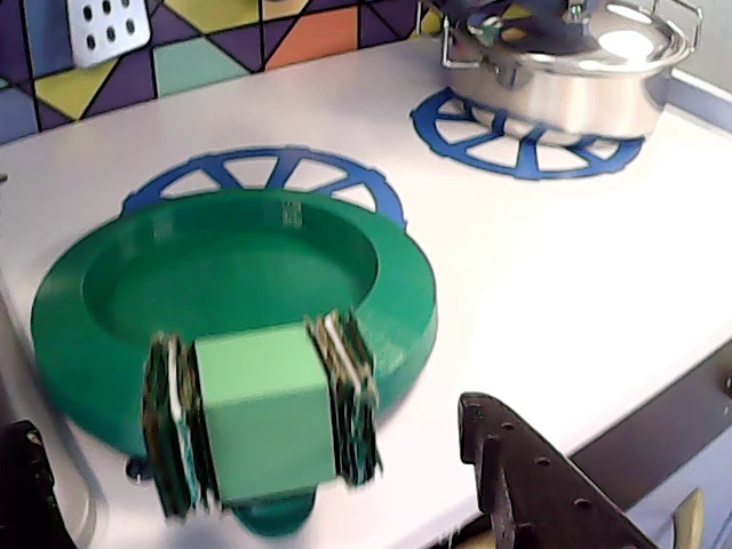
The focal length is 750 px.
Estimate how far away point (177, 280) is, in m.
0.22
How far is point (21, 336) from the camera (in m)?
0.21
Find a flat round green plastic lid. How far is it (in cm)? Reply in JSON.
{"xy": [219, 287], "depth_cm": 21.9}
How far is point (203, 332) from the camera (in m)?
0.20
